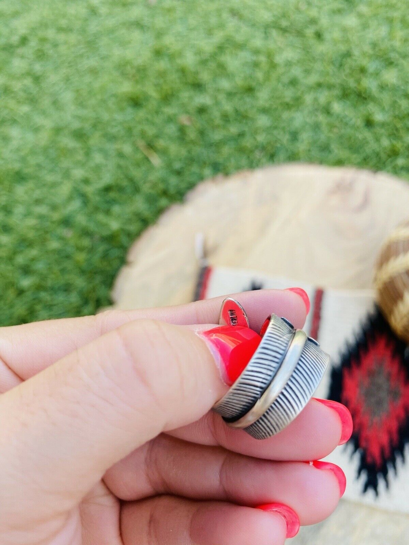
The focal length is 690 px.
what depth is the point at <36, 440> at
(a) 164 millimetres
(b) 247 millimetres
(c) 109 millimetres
(c) 109 millimetres
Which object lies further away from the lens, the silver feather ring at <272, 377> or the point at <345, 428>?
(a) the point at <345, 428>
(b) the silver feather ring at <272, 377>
(a) the point at <345, 428>
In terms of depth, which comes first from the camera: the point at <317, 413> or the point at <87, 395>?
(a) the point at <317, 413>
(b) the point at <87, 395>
(b) the point at <87, 395>
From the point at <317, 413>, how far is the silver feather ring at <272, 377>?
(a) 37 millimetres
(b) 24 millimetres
(b) 24 millimetres
